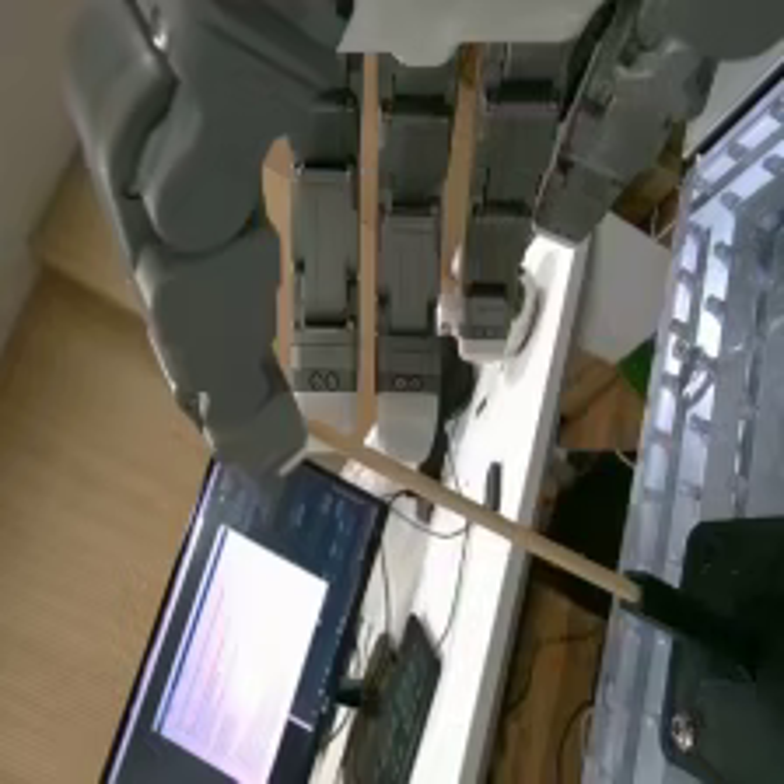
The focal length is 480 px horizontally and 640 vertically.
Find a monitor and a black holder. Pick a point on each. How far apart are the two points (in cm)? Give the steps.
Monitor: pixel (250, 642), depth ≈ 82.1 cm
Black holder: pixel (722, 715), depth ≈ 16.3 cm
Difference across the image ≈ 43.7 cm
Depth difference = 82.1 - 16.3 = 65.8 cm
Straight-line distance = sqrt(difference across the image^2 + depth difference^2) = sqrt(43.7^2 + 65.8^2) = 79.0 cm
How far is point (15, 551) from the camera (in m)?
2.280
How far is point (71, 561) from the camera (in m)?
2.303
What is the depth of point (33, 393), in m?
2.404
